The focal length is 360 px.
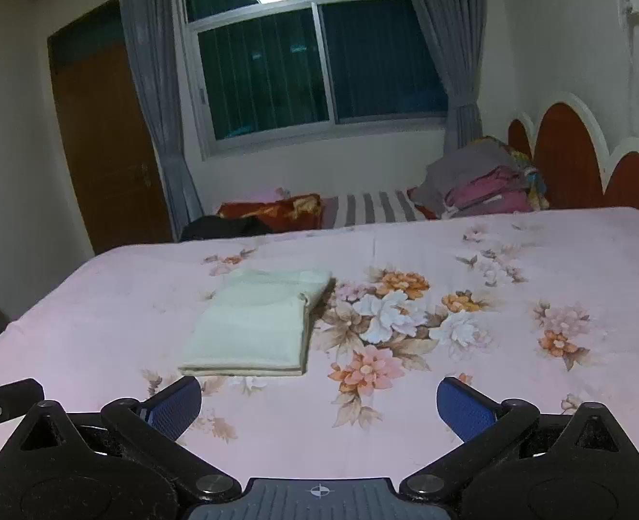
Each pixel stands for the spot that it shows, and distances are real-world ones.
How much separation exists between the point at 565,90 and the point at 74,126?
3322 mm

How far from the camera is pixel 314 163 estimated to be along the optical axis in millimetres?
2353

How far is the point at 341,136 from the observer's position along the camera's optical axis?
7.469 ft

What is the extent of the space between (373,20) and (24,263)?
2.995m

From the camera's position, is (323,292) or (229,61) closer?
(323,292)

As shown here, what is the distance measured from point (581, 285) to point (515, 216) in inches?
15.37

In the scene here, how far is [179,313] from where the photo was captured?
659mm

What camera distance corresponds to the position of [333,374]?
0.456 metres

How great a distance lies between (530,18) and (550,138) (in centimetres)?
78.3

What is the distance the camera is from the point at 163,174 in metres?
2.270

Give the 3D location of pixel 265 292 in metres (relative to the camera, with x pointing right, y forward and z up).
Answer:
(-0.093, 0.602, -0.055)

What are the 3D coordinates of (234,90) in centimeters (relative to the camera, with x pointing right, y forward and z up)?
(-58.1, 223.2, 118.1)

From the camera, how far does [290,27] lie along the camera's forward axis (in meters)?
2.036

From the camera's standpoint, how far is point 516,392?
370 millimetres

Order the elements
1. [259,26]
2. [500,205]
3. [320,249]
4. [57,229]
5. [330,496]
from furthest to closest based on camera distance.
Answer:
[57,229]
[259,26]
[500,205]
[320,249]
[330,496]

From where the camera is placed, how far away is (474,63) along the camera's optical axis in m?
1.915

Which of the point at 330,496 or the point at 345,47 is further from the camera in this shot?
the point at 345,47

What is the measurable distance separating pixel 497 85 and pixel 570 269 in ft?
6.393

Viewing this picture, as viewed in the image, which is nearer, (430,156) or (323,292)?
(323,292)

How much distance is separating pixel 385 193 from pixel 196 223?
1235mm

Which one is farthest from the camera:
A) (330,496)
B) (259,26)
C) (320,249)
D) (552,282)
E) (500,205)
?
(259,26)

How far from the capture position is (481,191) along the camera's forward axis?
5.312 ft

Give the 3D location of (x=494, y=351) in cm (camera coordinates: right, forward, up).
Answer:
(24.3, 44.3, -12.3)
